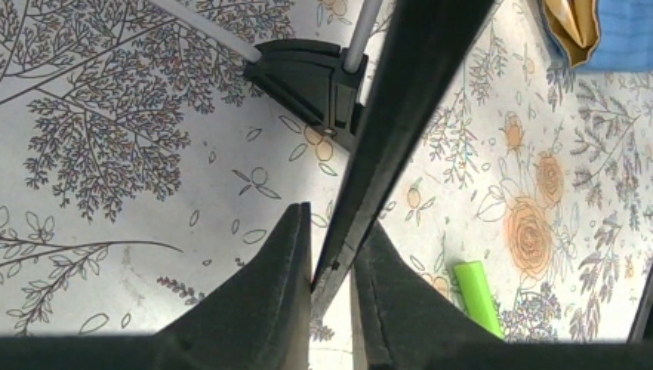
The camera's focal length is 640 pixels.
Tell me which of the spot at pixel (286, 3) and the spot at pixel (138, 286) is more distant from the lens.
The spot at pixel (286, 3).

Tell me which of the spot at pixel (280, 278) and the spot at pixel (317, 108) is more distant from the lens.
The spot at pixel (317, 108).

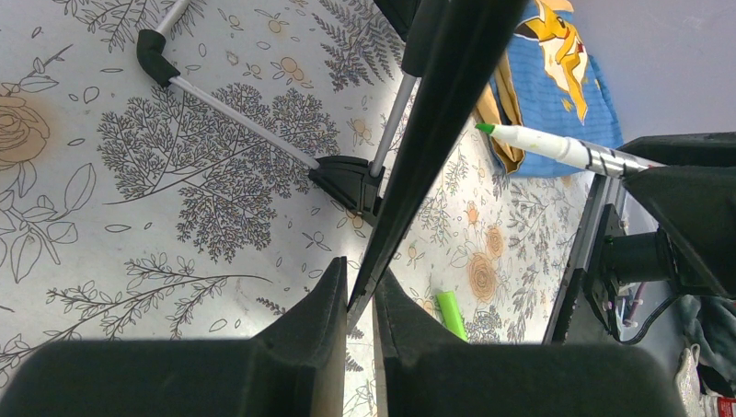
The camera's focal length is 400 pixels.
Tell me which of the spot at pixel (276, 134) and the spot at pixel (216, 250) is more distant from the lens.
The spot at pixel (276, 134).

Tell me which of the spot at pixel (543, 297) and the spot at pixel (459, 311) is more distant from the lens.
The spot at pixel (543, 297).

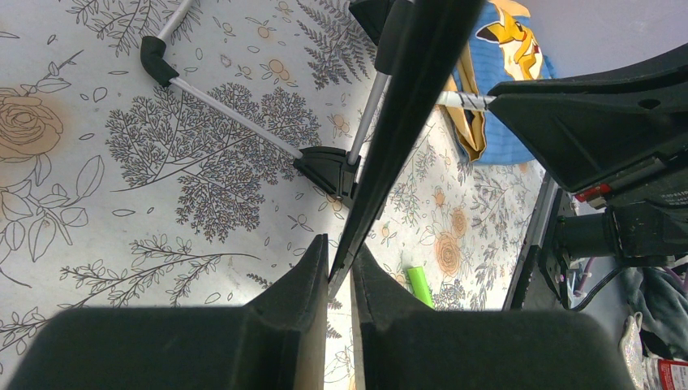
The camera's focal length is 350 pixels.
Tell me which of the spot at pixel (448, 270) and the spot at pixel (211, 222) is more distant from the lens.
The spot at pixel (448, 270).

Tell me which of the spot at pixel (112, 227) and the spot at pixel (298, 160) is more distant from the lens.
The spot at pixel (298, 160).

